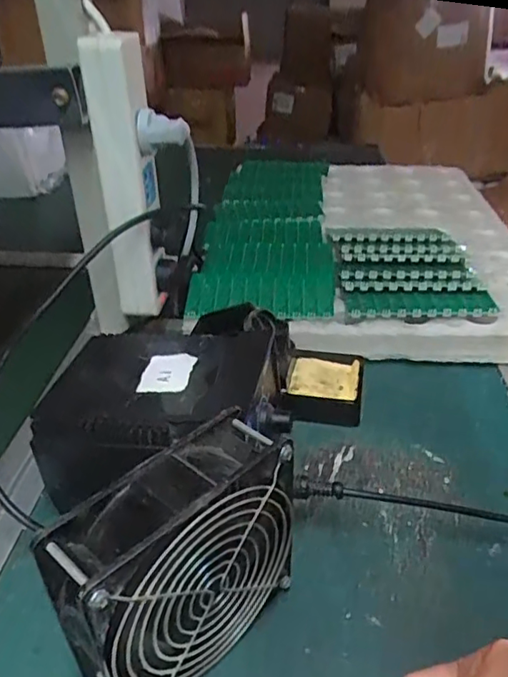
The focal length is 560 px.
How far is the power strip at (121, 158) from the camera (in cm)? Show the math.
Endpoints: (108, 33), (147, 317)
True span ≈ 24.1 cm
Span in pixels = sqrt((147 - 108)^2 + (317 - 33)^2) = 287 px
Depth = focal length * true span / span in pixels = 560 * 24.1 / 287 = 47.0 cm
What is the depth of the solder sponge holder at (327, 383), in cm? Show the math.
Endpoints: (279, 395), (361, 405)
True span ≈ 7.1 cm
Span in pixels = sqrt((361 - 279)^2 + (405 - 395)^2) = 83 px
Depth = focal length * true span / span in pixels = 560 * 7.1 / 83 = 47.9 cm
